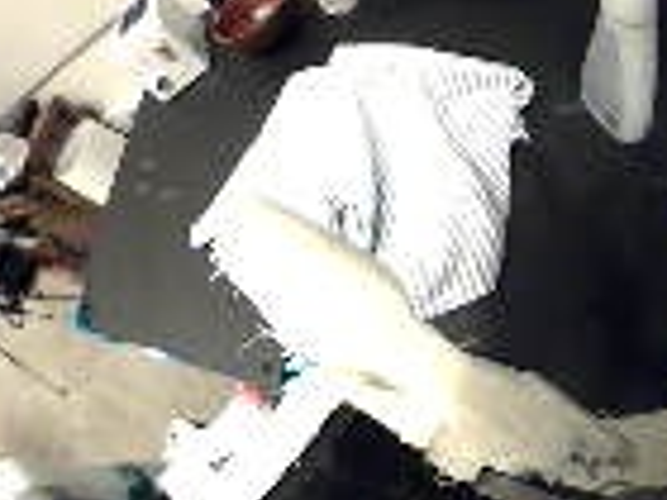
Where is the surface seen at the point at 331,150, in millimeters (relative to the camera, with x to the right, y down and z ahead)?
(1, -128, 468)

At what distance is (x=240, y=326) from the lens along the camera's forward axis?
19.52 inches

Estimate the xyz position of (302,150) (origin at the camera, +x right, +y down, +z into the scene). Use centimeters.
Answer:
(-4.0, -14.3, 51.5)

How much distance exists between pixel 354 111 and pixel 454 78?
0.423 ft

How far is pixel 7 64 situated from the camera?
3.206 ft

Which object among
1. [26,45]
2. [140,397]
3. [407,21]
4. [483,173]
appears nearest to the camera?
[483,173]

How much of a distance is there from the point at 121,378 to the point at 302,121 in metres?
1.764

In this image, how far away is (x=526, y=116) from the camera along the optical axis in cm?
41.3

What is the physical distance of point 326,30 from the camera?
599 mm

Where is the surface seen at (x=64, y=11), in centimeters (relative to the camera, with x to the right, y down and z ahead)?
(-85.7, -79.4, 79.4)

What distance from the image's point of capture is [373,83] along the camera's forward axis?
1.506ft

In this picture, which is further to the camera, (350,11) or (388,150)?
(350,11)

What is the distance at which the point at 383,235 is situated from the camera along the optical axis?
448 millimetres

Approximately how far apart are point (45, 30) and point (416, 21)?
1.285m

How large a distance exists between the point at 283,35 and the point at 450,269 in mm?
555

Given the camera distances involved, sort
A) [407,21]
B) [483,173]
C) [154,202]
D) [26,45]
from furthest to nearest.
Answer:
[26,45], [154,202], [407,21], [483,173]

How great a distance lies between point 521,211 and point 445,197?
8.9 cm

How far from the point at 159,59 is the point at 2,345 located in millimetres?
3317

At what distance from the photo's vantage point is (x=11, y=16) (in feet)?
2.476

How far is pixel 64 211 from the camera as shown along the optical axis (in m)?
1.255

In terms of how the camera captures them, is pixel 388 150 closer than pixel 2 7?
Yes

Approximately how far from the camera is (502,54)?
1.459ft

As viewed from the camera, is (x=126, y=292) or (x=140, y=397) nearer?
(x=126, y=292)
